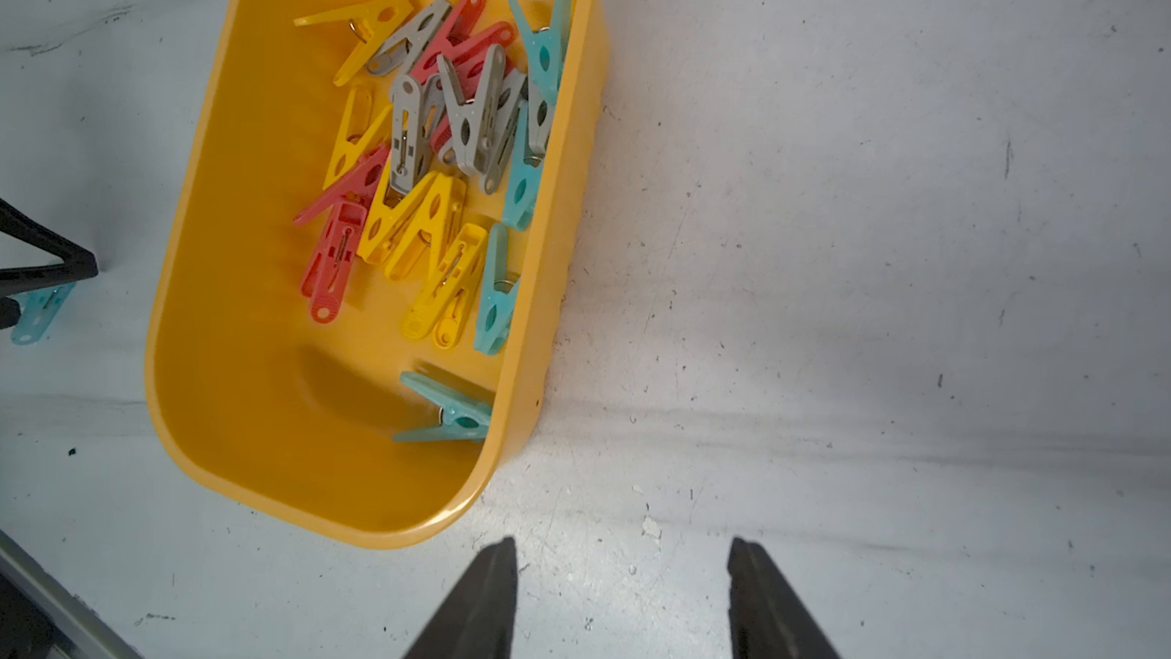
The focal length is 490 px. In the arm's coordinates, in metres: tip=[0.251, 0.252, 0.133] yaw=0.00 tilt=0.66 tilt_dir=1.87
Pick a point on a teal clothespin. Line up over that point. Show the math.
Teal clothespin: at (495, 300)
Spot straight below the gripper: (690, 465)
Gap right in the image: about -0.085 m
Gap up in the image: about 0.066 m
Image right, in the arm's axes = (cos(yaw), sin(yaw)) = (cos(0.00), sin(0.00)) = (1.000, 0.000)
Image up, in the arm's axes = (-sin(yaw), cos(yaw)) = (0.000, 1.000)
Move = gap right * image right + gap up * image up = -0.085 * (1.000, 0.000) + 0.066 * (0.000, 1.000) = (-0.085, 0.066) m
Goal = tip + move = (0.251, 0.252) + (-0.085, 0.066) = (0.166, 0.318) m
Length of the move = sqrt((-0.085)^2 + 0.066^2) = 0.108 m
Lined up already (within 0.02 m)? 0.108 >= 0.02, so no
